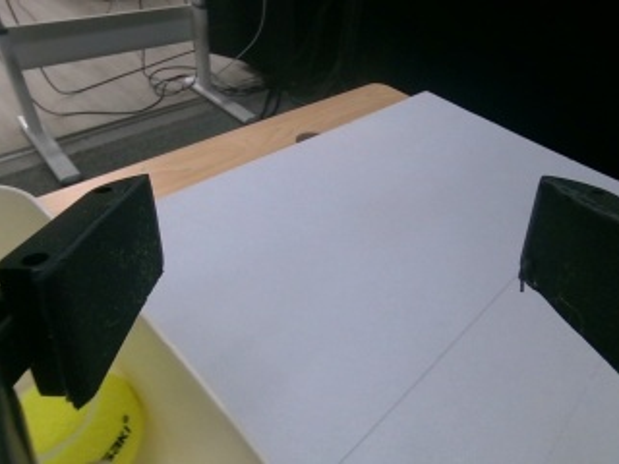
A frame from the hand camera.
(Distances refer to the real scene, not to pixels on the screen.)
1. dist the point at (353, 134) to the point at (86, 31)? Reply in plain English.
As the crow flies, the point at (353, 134) to the point at (86, 31) is 147.0 cm.
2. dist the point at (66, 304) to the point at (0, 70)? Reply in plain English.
As the crow flies, the point at (66, 304) to the point at (0, 70) is 259.3 cm.
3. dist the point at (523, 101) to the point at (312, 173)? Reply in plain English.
As the crow flies, the point at (523, 101) to the point at (312, 173) is 98.1 cm.
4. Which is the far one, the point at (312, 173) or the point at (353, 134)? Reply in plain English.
Of the point at (312, 173) and the point at (353, 134), the camera is farther from the point at (353, 134).
